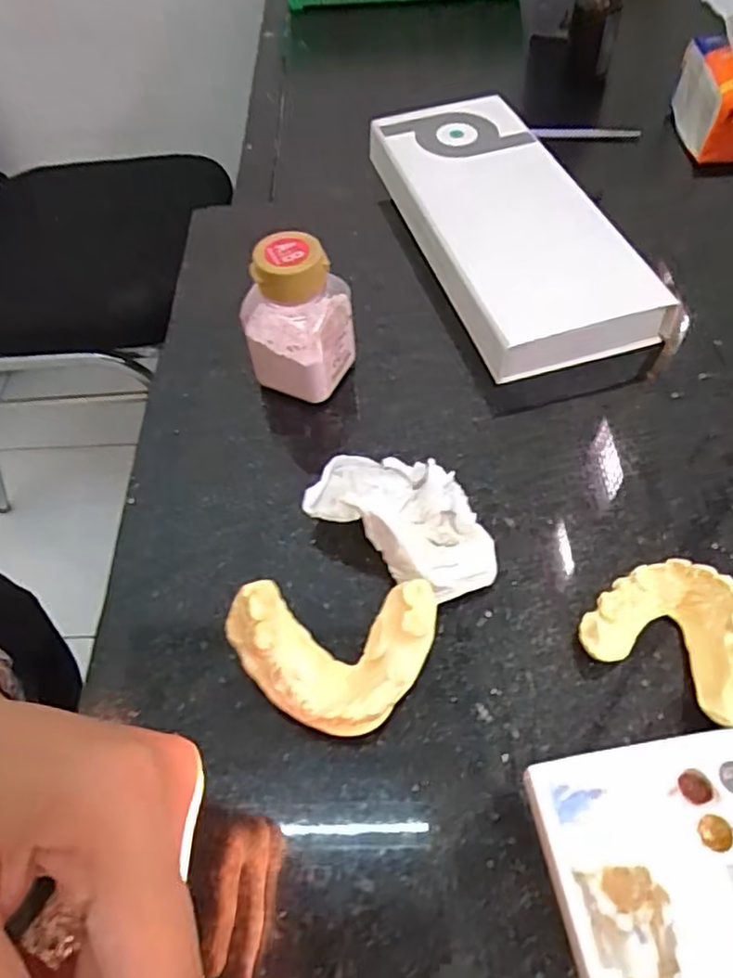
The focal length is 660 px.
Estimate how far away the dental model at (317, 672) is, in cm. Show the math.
Endpoints: (225, 631), (435, 631)
True size ≈ 7.5 cm
Size in the image = 435 - 225 = 210 px
Distance from the camera = focal length * true size / size in the image = 660 * 7.5 / 210 = 23.6 cm
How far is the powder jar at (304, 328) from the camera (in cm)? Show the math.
Endpoints: (290, 230), (307, 402)
True size ≈ 8.0 cm
Size in the image = sqrt((307 - 290)^2 + (402 - 230)^2) = 173 px
Distance from the camera = focal length * true size / size in the image = 660 * 8.0 / 173 = 30.5 cm
